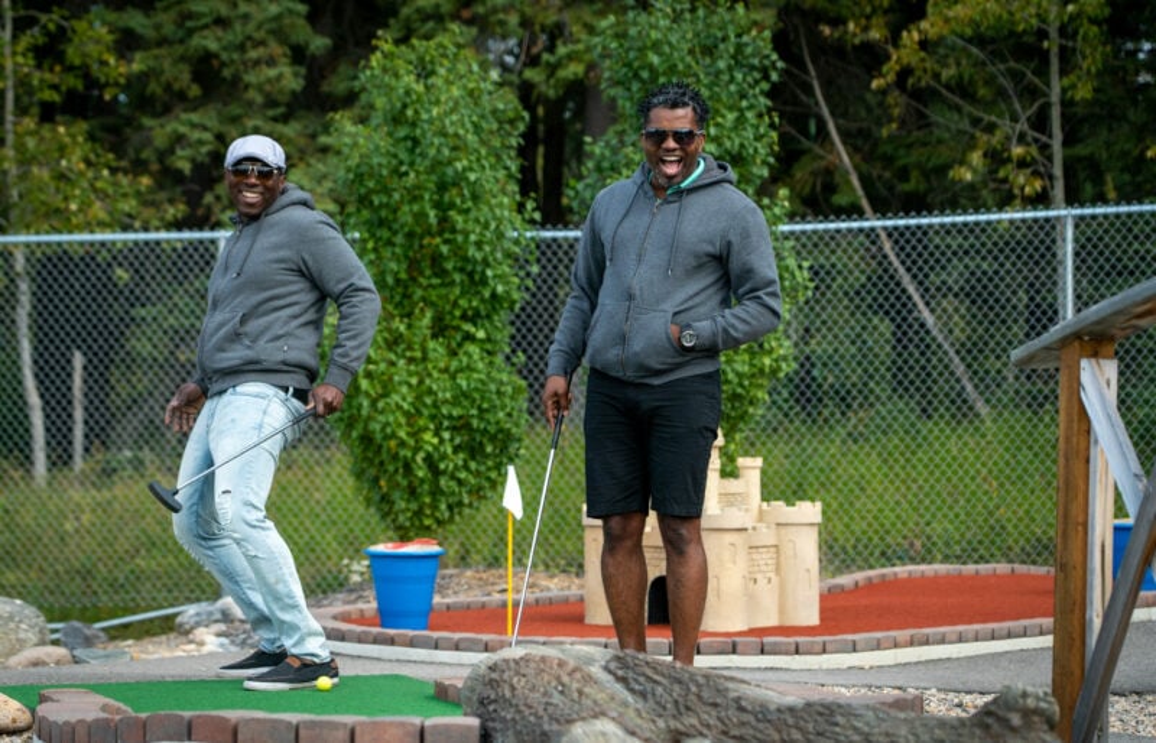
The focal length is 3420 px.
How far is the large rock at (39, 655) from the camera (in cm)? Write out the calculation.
Opposite edges: (5, 661), (72, 657)
Physical size ≈ 30.0 cm
Size in pixels = √((72 − 5)² + (661 − 657)²) = 67 px
Depth = focal length × physical size / size in pixels = 3420 × 30.0 / 67 = 1531.3 cm
